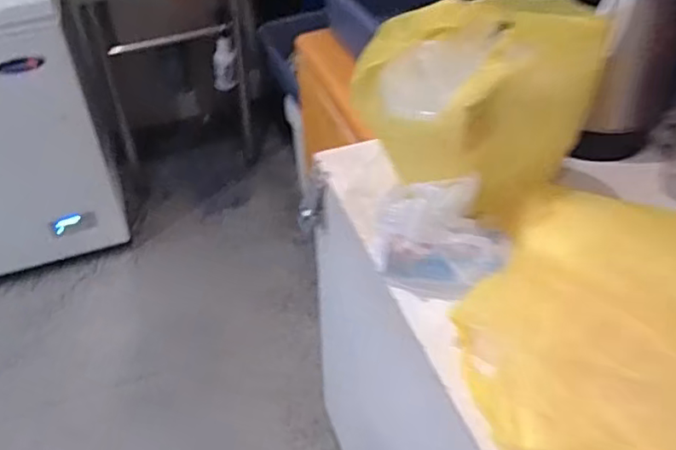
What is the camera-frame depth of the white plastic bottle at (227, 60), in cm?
183.9
